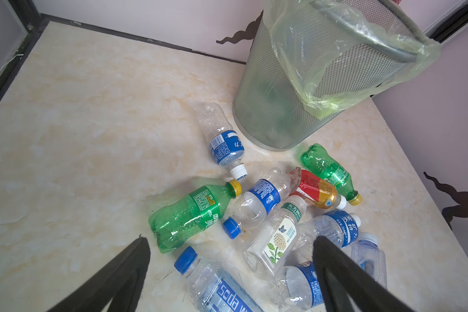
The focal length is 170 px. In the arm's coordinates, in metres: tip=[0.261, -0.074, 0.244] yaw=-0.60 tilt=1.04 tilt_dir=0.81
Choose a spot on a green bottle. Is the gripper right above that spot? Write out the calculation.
Green bottle: at (190, 213)
Going straight down, the gripper lands at: (191, 259)
Gap right in the picture ≈ -0.009 m
Gap up in the picture ≈ 0.056 m
Picture right, in the arm's axes = (cos(yaw), sin(yaw)) = (cos(-0.60), sin(-0.60)) = (0.825, -0.565)
Picture up, in the arm's axes = (-sin(yaw), cos(yaw)) = (0.565, 0.825)
Move = gap right * picture right + gap up * picture up = -0.009 * (0.825, -0.565) + 0.056 * (0.565, 0.825) = (0.024, 0.051) m
Goal = tip + move = (0.261, -0.074) + (0.024, 0.051) = (0.285, -0.023) m
Length of the move = sqrt(0.024^2 + 0.051^2) = 0.056 m
Lined up (within 0.02 m)? 0.056 >= 0.02, so no
